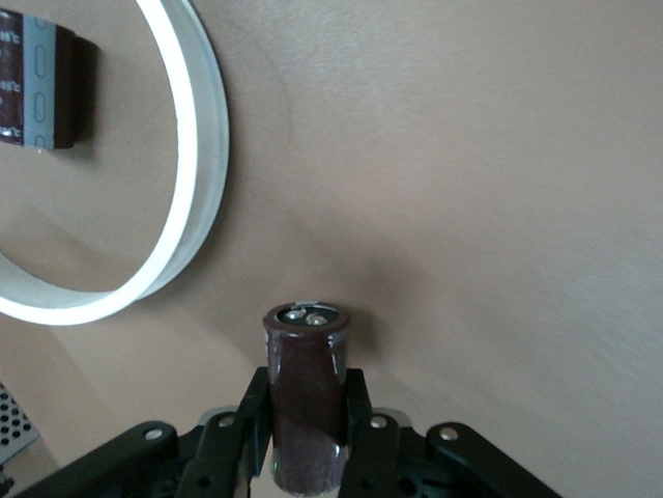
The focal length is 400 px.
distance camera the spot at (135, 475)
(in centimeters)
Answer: 9.9 cm from the camera.
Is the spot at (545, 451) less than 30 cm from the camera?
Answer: yes
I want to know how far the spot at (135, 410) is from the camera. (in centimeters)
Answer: 20.0 cm.
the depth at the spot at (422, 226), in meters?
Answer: It's roughly 0.148 m from the lens.
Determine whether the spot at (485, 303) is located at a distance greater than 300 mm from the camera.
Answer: no
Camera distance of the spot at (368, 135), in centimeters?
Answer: Roughly 14.4 cm.
